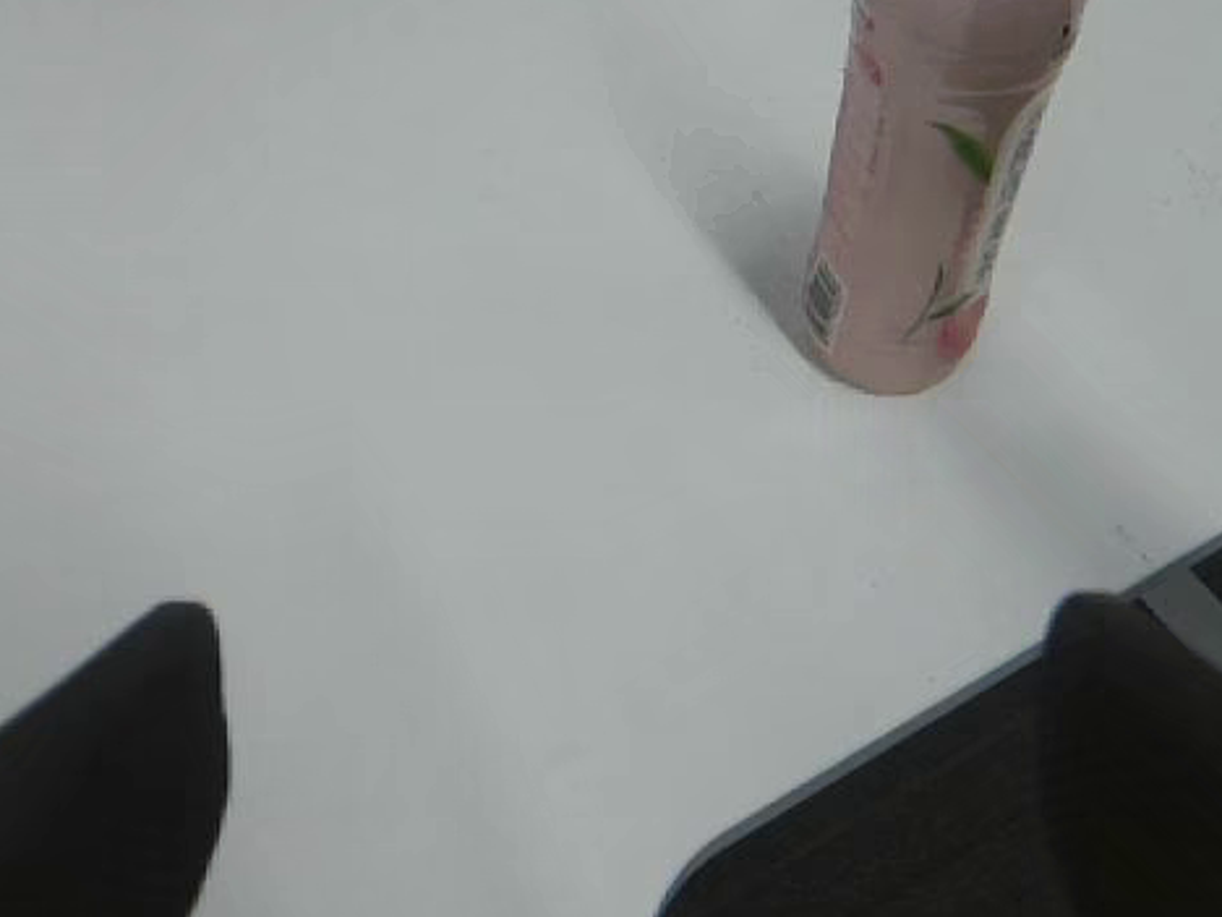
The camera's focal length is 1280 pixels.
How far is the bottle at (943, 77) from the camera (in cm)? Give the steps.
True size: about 5.6 cm
Opposite edges: (850, 47), (1043, 111)
Size in the image = sqrt((1043 - 850)^2 + (111 - 47)^2) = 203 px
Distance = focal length * true size / size in the image = 1280 * 5.6 / 203 = 35.3 cm
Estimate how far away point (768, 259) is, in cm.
47.9
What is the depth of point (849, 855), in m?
1.15
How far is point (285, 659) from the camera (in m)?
0.37
